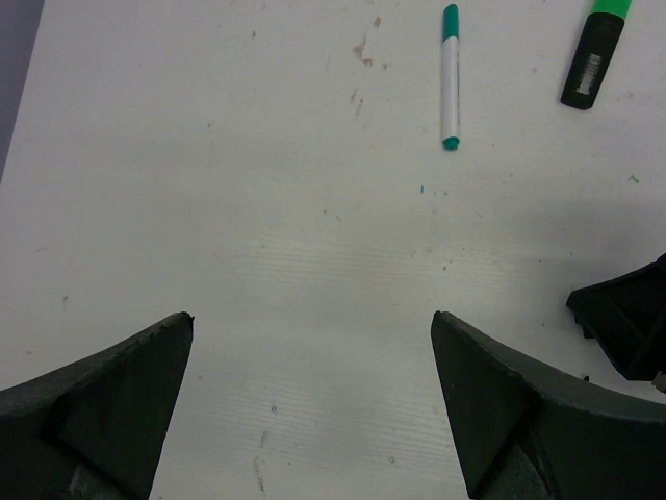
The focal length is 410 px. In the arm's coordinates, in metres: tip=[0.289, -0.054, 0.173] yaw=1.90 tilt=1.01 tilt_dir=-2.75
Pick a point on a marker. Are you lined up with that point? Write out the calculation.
Marker: at (605, 25)
Where the gripper would land, going straight down: (348, 320)
Gap right in the picture ~ 0.201 m
Gap up in the picture ~ 0.224 m
Picture right, in the arm's axes = (cos(yaw), sin(yaw)) = (cos(1.90), sin(1.90)) = (-0.323, 0.946)
Picture up, in the arm's axes = (-sin(yaw), cos(yaw)) = (-0.946, -0.323)
Move = gap right * picture right + gap up * picture up = 0.201 * (-0.323, 0.946) + 0.224 * (-0.946, -0.323) = (-0.277, 0.118) m
Goal = tip + move = (0.289, -0.054) + (-0.277, 0.118) = (0.012, 0.064) m
Distance to move = sqrt((-0.277)**2 + 0.118**2) = 0.301 m
Lined up (within 0.02 m)? 0.301 >= 0.02, so no
